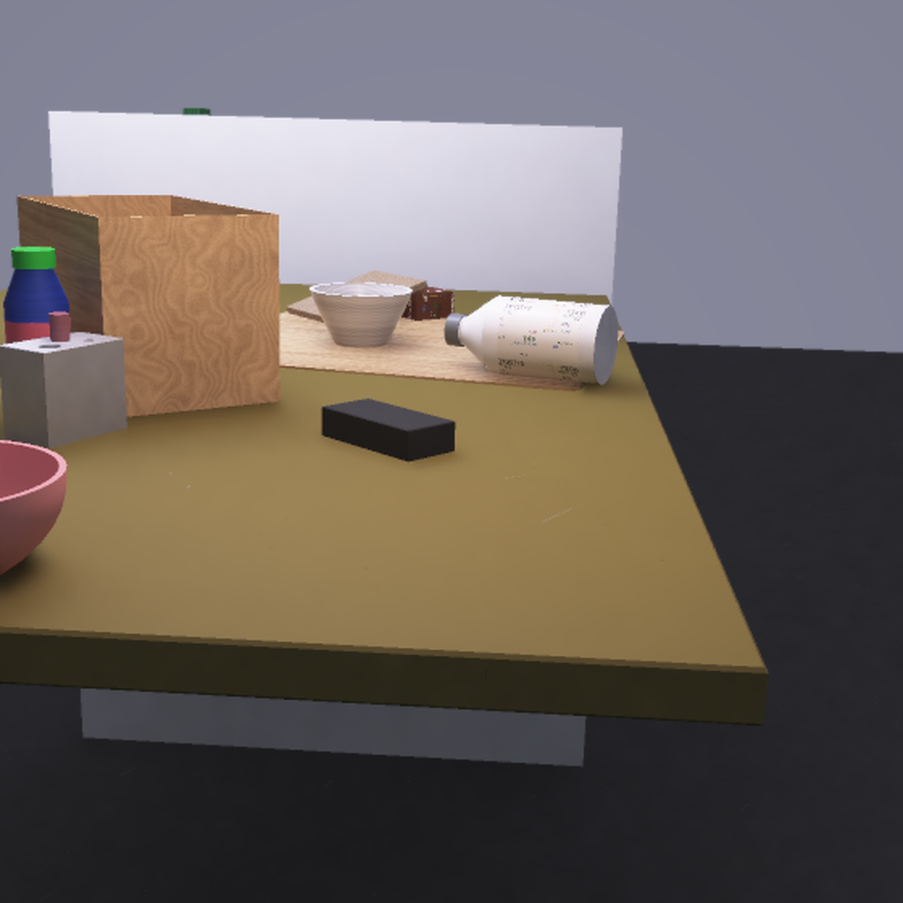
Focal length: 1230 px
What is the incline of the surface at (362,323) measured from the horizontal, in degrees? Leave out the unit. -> 64
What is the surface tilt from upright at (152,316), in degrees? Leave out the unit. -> 0
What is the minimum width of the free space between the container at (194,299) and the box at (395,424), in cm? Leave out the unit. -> 10.1
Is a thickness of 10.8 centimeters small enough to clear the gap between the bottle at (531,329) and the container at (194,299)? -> Yes.
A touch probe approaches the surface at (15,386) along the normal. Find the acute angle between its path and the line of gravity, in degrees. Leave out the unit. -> 90
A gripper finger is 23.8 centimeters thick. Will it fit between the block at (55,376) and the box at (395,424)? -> No.
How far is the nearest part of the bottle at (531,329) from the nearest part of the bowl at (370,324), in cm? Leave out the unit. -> 8.7
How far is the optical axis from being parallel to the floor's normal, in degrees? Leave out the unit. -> 75
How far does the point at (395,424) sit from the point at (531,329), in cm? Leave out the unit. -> 27.1
